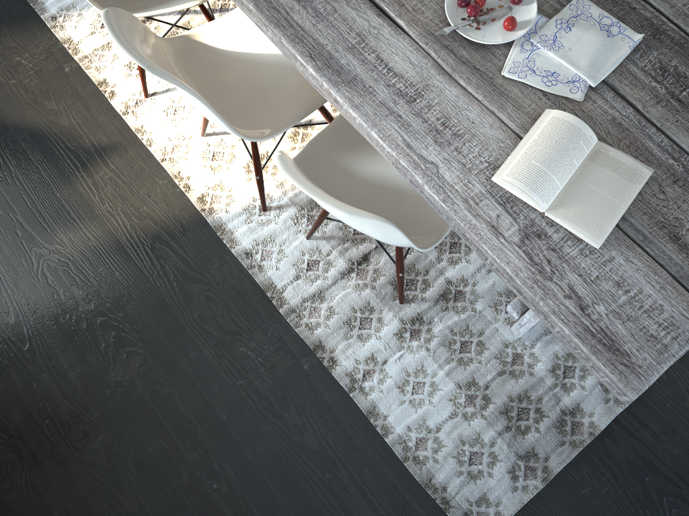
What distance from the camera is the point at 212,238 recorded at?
206cm

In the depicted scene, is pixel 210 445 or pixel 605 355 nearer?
pixel 605 355

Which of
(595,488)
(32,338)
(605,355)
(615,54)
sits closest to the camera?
(605,355)

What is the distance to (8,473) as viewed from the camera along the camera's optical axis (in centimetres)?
185

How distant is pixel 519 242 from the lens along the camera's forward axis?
3.88ft

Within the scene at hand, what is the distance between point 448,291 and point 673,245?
85cm

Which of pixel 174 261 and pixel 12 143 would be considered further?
pixel 12 143

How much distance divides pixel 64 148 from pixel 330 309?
3.85ft

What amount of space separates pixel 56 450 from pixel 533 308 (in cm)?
153

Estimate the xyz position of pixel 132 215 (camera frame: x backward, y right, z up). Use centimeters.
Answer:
(-211, -75, 15)

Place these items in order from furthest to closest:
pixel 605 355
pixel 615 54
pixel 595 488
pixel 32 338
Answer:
1. pixel 32 338
2. pixel 595 488
3. pixel 615 54
4. pixel 605 355

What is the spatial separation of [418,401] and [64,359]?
116 centimetres

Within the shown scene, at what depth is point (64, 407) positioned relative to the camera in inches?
74.9

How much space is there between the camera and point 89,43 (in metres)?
2.34

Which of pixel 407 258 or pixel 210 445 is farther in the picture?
pixel 407 258

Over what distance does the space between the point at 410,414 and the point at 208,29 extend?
4.36ft

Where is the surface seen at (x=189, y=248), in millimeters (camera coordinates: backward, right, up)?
(-2055, -534, 31)

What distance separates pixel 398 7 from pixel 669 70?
24.0 inches

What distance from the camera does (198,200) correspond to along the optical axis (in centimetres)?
211

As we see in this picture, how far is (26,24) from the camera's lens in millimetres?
2398

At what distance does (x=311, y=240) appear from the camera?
204 cm

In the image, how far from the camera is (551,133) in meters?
1.21

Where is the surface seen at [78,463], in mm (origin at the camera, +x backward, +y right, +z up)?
(-1846, -823, -638)
